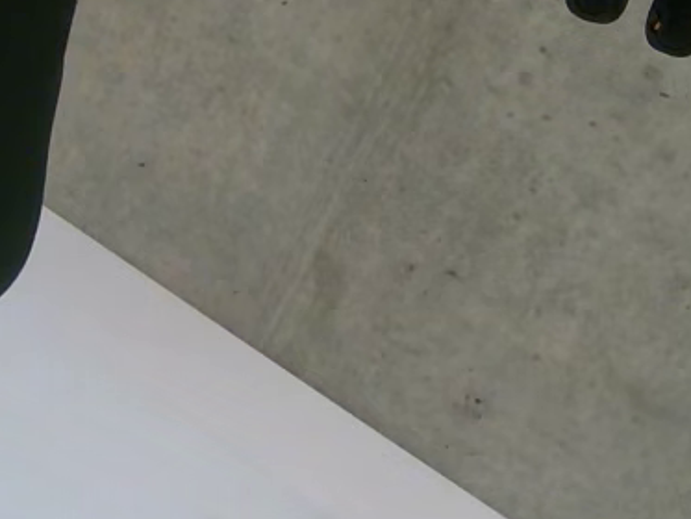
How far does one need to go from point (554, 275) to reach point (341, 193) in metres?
0.21

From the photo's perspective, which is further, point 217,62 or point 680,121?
point 217,62

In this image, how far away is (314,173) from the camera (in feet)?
2.32

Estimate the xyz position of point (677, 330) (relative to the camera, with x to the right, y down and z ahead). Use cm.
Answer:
(27.6, 5.9, 59.9)

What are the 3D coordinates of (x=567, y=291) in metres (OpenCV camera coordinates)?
(0.193, 0.028, 0.628)

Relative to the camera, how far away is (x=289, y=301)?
0.73 m

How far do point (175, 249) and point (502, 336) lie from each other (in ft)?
1.14

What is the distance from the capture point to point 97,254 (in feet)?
2.51

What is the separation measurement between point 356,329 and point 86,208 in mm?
334

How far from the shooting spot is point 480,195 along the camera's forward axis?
0.65 meters

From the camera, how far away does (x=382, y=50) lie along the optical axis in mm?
671

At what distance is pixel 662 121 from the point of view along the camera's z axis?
0.59 meters

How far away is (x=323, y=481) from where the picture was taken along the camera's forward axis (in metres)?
0.58

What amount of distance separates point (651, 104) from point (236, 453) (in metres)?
0.43

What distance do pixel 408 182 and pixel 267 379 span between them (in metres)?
0.22

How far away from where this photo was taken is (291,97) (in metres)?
0.71

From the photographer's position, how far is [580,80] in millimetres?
609

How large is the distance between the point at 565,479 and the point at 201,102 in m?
0.50

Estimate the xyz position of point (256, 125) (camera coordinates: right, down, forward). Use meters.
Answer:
(-0.088, -0.134, 0.724)
